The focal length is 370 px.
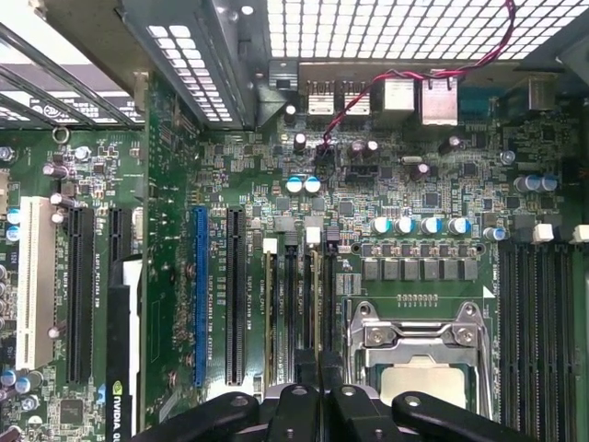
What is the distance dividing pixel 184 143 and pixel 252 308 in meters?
0.090

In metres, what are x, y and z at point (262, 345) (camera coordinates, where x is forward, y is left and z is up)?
(0.191, 0.016, -0.063)

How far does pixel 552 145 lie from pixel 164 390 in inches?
8.93

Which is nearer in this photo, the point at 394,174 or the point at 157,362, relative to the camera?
the point at 157,362

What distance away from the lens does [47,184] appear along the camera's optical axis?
0.637 ft

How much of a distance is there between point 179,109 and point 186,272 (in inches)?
2.80

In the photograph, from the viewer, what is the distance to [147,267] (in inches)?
4.85

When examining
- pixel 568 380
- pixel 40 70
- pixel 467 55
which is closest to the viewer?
pixel 40 70

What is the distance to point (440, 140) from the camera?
0.195 metres

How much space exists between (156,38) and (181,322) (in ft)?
0.363

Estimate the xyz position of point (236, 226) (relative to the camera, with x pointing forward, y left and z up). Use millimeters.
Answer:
(190, 29, 0)

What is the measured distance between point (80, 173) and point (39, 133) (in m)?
0.032

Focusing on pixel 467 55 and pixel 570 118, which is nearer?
pixel 467 55

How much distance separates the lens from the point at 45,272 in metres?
0.184

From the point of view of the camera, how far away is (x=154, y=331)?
129 mm

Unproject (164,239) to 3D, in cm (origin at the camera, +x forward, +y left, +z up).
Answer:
(13.8, 4.9, -0.5)

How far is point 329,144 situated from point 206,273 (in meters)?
0.094

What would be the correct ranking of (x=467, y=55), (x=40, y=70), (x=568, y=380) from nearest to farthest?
(x=40, y=70)
(x=467, y=55)
(x=568, y=380)

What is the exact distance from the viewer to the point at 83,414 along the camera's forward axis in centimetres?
19.0

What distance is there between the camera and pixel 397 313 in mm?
193

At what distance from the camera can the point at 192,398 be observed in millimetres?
178

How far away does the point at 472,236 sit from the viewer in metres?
0.195

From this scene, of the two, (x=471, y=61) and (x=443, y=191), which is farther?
(x=443, y=191)
